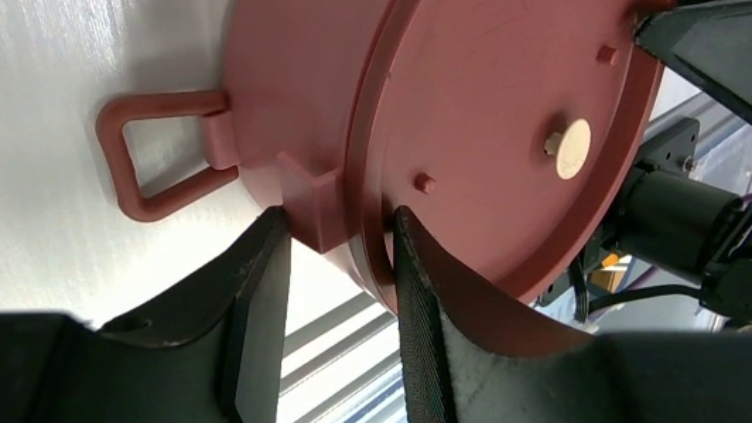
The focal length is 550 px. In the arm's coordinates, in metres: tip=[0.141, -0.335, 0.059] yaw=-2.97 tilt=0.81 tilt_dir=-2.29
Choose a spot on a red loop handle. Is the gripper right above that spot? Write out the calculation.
Red loop handle: pixel (177, 105)
Where the gripper would land: (251, 166)
Gap right in the picture ≈ -0.024 m
Gap up in the picture ≈ 0.027 m
Picture right, in the arm's axes = (cos(yaw), sin(yaw)) = (cos(-2.97), sin(-2.97)) = (-0.985, -0.171)
Picture up, in the arm's axes = (-sin(yaw), cos(yaw)) = (0.171, -0.985)
Move = gap right × picture right + gap up × picture up = -0.024 × (-0.985, -0.171) + 0.027 × (0.171, -0.985) = (0.028, -0.022) m
Goal = tip + move = (0.141, -0.335) + (0.028, -0.022) = (0.169, -0.357) m
Distance to move = √(0.028² + (-0.022)²) = 0.036 m
Lined up (within 0.02 m)? 0.036 ≥ 0.02, so no
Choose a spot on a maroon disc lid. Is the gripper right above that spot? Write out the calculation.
Maroon disc lid: pixel (503, 64)
Where the gripper would land: (251, 166)
Gap right in the picture ≈ 0.051 m
Gap up in the picture ≈ 0.037 m
Picture right, in the arm's axes = (cos(yaw), sin(yaw)) = (cos(-2.97), sin(-2.97)) = (-0.985, -0.171)
Picture up, in the arm's axes = (-sin(yaw), cos(yaw)) = (0.171, -0.985)
Move = gap right × picture right + gap up × picture up = 0.051 × (-0.985, -0.171) + 0.037 × (0.171, -0.985) = (-0.044, -0.045) m
Goal = tip + move = (0.141, -0.335) + (-0.044, -0.045) = (0.097, -0.380) m
Distance to move = √((-0.044)² + (-0.045)²) = 0.063 m
Lined up (within 0.02 m)? 0.063 ≥ 0.02, so no
